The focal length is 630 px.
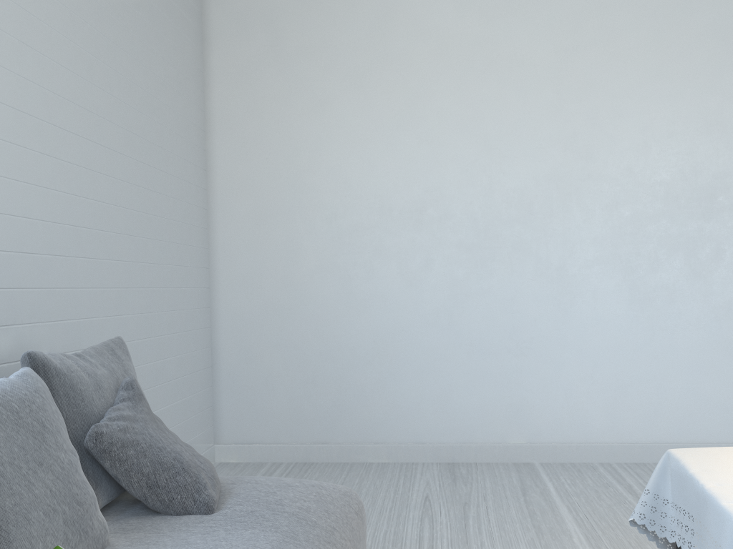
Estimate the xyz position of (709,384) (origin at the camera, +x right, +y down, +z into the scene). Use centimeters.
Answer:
(238, 68, 440)

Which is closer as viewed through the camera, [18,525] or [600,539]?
[18,525]

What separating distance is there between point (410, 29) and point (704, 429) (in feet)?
11.5

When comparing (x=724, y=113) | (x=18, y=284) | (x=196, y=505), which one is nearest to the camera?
(x=196, y=505)

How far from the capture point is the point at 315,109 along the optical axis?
4.70 meters

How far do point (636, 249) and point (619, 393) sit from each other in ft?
3.35

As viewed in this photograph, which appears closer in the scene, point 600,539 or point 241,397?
point 600,539

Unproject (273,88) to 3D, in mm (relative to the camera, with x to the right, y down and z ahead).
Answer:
(-692, -1472, 4736)

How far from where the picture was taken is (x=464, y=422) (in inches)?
180

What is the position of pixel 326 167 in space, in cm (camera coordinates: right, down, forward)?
(-30, -88, 469)

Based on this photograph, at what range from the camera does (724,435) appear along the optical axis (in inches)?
173

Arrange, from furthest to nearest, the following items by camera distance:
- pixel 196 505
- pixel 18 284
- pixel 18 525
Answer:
pixel 18 284
pixel 196 505
pixel 18 525

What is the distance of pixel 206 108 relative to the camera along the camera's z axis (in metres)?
4.79

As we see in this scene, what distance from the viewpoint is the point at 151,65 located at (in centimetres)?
390

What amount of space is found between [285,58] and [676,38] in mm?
2779

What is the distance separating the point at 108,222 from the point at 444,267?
231 cm

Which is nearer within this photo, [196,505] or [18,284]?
[196,505]

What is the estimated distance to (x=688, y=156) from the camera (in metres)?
4.41

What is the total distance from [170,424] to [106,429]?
2.00 meters

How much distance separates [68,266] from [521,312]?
2.97 metres

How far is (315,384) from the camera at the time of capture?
4.70 m

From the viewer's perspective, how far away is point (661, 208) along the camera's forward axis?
14.5 ft

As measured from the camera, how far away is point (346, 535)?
86.6 inches
